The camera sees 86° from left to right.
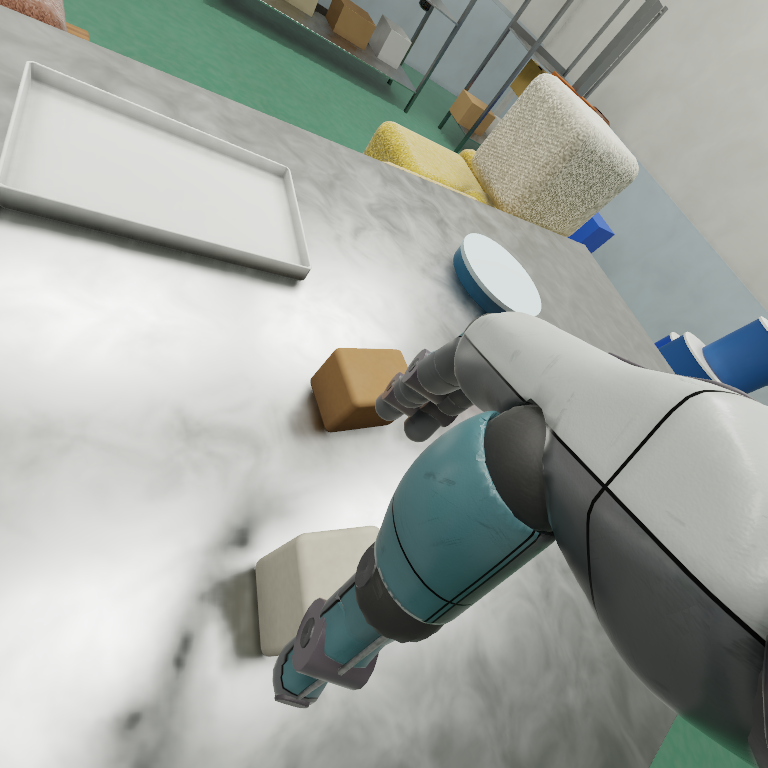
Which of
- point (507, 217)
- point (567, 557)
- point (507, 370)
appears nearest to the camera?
point (567, 557)

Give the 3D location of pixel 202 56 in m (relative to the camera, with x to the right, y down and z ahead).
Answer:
(-0.992, -1.791, 2.234)

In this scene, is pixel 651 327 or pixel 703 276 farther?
pixel 651 327

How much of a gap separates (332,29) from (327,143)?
10.964ft

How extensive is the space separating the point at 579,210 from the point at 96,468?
6.064 ft

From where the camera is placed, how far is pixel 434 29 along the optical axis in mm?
4333

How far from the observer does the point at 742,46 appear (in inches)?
141.94

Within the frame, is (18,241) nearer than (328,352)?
Yes

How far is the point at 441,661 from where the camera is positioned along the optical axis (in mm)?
329

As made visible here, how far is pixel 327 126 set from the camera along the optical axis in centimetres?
265.5

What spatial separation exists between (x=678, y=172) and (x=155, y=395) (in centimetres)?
521.4

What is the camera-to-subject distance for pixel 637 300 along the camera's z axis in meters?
4.296

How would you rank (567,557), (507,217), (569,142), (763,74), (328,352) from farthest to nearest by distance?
1. (763,74)
2. (569,142)
3. (507,217)
4. (328,352)
5. (567,557)

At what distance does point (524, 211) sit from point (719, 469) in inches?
65.82

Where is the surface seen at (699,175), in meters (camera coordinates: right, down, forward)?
(2.988, -1.974, 3.870)

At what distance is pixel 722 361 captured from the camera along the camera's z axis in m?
2.403

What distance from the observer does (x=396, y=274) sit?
587mm

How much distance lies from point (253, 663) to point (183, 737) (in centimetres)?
4.7

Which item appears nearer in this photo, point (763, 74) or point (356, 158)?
point (356, 158)

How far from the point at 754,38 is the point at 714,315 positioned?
7.796ft

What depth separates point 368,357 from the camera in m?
0.374

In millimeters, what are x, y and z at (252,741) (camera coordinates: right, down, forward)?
(-77, 210, 240)

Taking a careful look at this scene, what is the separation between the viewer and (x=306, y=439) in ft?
1.195
